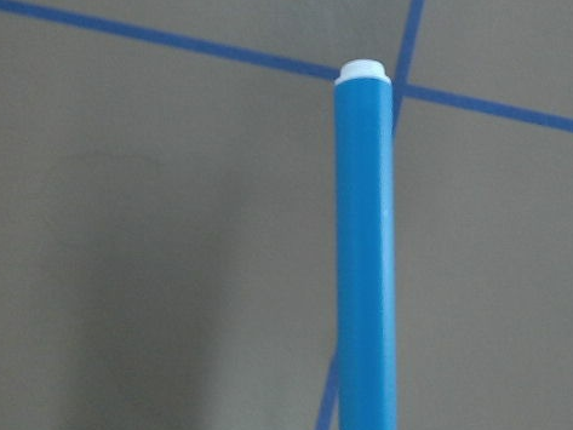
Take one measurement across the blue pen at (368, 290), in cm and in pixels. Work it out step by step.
Real size ≈ 1.5 cm
Edges: (338, 291), (394, 290)
Size in the image = sqrt((394 - 338)^2 + (291 - 290)^2) = 56 px
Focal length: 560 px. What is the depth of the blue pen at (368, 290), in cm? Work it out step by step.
Depth = focal length * real size / size in the image = 560 * 1.5 / 56 = 15.0 cm
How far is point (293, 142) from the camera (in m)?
0.403
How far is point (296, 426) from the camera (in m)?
0.400
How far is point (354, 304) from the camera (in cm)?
14.7
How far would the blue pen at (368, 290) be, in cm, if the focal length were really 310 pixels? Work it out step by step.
Depth = focal length * real size / size in the image = 310 * 1.5 / 56 = 8.3 cm
